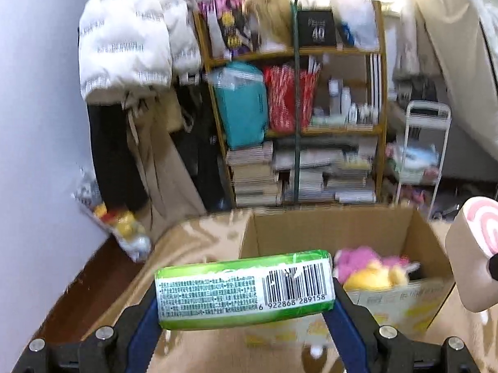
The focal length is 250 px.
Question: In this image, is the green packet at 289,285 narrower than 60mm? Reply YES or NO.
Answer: YES

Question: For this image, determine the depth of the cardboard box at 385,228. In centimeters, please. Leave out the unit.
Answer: 32.6

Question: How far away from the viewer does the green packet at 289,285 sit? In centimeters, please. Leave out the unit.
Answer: 9.8

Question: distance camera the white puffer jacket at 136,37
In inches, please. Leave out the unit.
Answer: 20.8

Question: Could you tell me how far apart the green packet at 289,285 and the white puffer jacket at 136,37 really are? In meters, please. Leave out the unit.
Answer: 0.749

